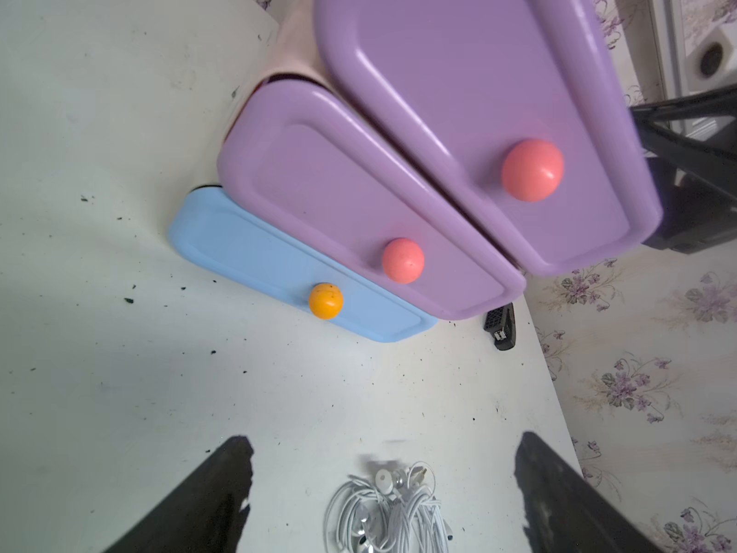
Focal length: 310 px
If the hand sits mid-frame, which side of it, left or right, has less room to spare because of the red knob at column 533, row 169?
right
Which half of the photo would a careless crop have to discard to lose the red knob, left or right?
right
